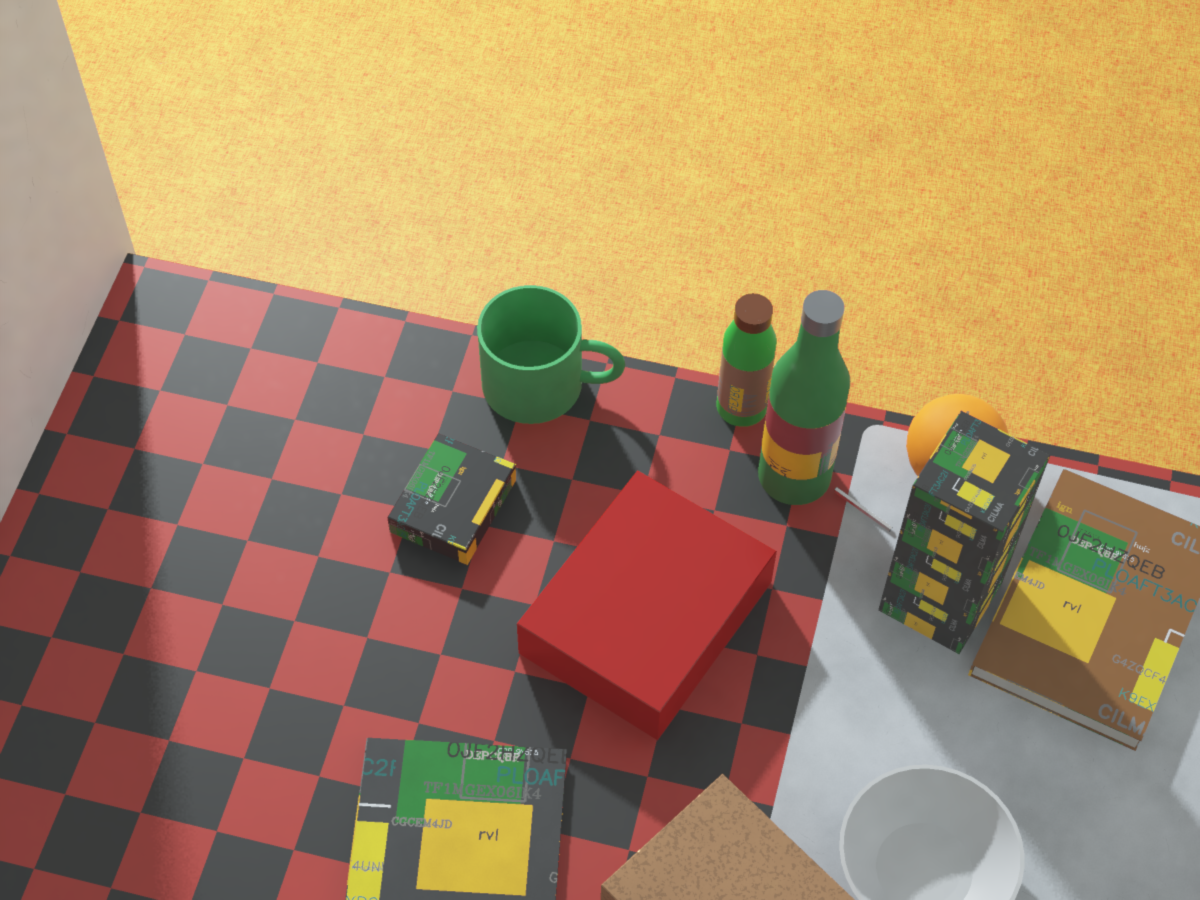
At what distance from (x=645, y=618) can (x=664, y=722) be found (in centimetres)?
7.9

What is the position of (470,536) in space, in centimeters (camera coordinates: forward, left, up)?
(156.2, 10.2, -6.8)

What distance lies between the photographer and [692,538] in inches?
60.35

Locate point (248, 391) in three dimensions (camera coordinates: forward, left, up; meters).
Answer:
(1.664, 0.295, 0.049)

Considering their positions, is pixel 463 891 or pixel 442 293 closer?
pixel 463 891

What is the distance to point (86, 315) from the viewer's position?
168.0cm

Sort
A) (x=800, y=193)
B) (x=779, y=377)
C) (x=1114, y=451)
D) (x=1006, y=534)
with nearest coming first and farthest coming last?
(x=1006, y=534) < (x=779, y=377) < (x=1114, y=451) < (x=800, y=193)

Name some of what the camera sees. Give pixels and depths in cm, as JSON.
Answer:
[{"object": "box", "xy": [452, 498], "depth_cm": 158.1}]

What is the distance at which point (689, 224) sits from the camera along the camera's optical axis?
2635mm

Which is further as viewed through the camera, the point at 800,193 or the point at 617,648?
the point at 800,193

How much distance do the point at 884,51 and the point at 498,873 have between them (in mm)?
1691

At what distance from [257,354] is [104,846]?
0.44 metres

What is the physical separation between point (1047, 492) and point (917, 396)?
882 millimetres

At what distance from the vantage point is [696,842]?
54.07 inches

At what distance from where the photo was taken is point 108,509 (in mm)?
1602

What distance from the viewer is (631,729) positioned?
1.50m

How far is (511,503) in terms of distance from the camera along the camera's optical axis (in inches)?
63.31

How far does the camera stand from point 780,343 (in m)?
2.53
